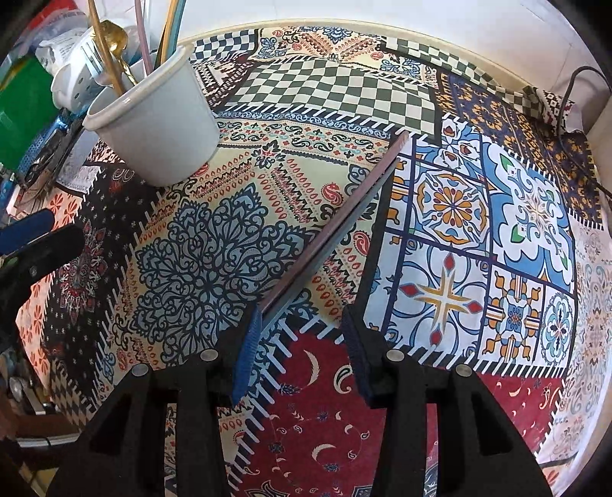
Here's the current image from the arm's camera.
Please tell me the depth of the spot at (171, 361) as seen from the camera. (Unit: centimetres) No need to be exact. 12 centimetres, roughly.
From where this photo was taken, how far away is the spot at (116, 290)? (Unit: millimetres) Maybe 145 millimetres.
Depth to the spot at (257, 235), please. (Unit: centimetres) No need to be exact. Its depth is about 15 centimetres.
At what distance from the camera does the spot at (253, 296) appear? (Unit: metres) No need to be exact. It's roughly 0.13 metres from the lens.
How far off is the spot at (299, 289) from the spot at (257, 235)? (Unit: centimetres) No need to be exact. Around 4 centimetres.
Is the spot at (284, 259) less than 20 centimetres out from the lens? Yes.
